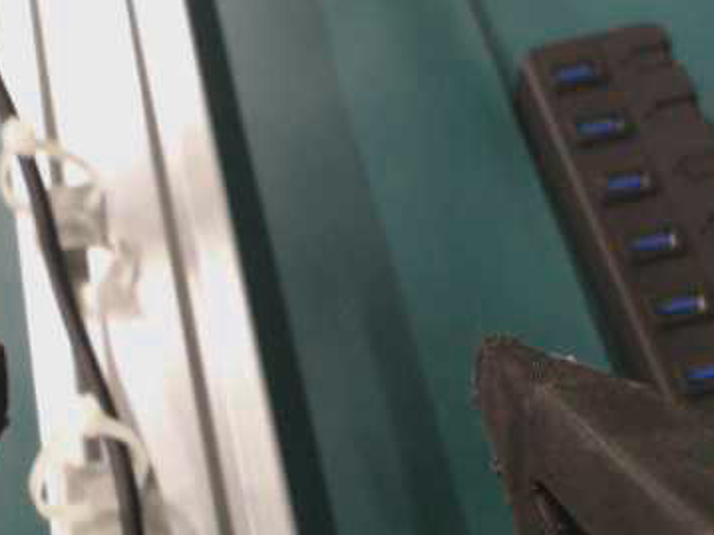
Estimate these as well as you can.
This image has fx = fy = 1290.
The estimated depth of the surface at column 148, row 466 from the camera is 317 millimeters.
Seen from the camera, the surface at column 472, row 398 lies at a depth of 355 millimeters.
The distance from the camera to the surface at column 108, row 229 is 359 millimeters.
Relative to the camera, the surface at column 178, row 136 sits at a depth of 374 millimeters.
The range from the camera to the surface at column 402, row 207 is 385 millimeters.
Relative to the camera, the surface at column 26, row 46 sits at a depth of 390 millimeters.
